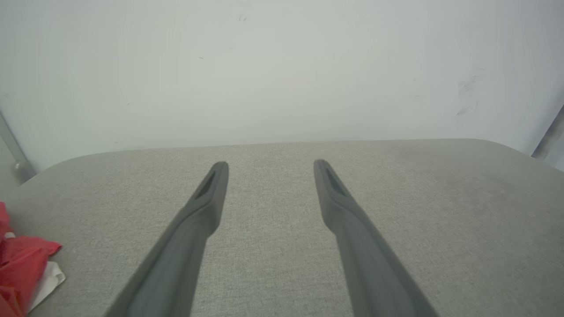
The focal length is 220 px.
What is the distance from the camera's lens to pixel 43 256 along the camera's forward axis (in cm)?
19.9

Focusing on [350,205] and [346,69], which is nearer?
[350,205]

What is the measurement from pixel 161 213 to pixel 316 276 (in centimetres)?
20.4

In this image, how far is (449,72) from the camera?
654mm

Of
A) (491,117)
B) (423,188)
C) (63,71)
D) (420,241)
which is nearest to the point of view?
(420,241)

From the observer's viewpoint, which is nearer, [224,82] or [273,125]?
[224,82]

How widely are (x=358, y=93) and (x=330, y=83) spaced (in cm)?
9.3

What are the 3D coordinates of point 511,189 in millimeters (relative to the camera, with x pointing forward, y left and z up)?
(343, -392, -64)

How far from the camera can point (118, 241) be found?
9.25 inches

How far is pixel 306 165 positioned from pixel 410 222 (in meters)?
0.18

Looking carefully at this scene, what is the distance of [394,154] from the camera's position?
1.441 ft

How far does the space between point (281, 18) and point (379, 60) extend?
298 millimetres

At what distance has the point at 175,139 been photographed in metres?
0.62

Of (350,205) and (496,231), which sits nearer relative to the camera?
(350,205)

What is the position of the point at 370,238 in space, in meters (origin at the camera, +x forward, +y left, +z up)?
(0.062, -0.026, -0.025)

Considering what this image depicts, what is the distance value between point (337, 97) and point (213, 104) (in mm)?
359

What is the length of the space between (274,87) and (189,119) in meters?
0.26

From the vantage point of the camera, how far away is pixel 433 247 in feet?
0.79

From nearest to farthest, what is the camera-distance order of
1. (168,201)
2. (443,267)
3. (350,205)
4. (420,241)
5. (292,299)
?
(350,205), (292,299), (443,267), (420,241), (168,201)

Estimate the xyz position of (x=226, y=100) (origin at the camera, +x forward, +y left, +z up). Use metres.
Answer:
(0.593, 0.146, 0.142)

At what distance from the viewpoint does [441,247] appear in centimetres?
24.0

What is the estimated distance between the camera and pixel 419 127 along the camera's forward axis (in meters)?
0.73

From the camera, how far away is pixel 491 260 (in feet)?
0.74
